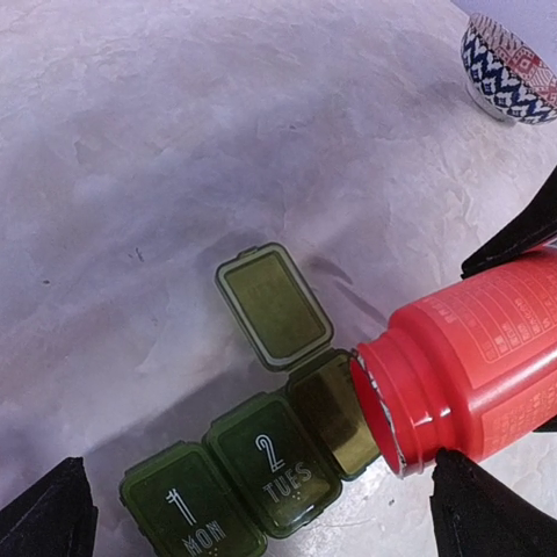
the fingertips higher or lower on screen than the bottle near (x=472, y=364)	lower
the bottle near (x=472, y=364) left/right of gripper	right
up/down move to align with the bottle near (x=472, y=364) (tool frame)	up 31 mm
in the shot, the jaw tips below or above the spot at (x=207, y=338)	below
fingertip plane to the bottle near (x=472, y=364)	6 mm
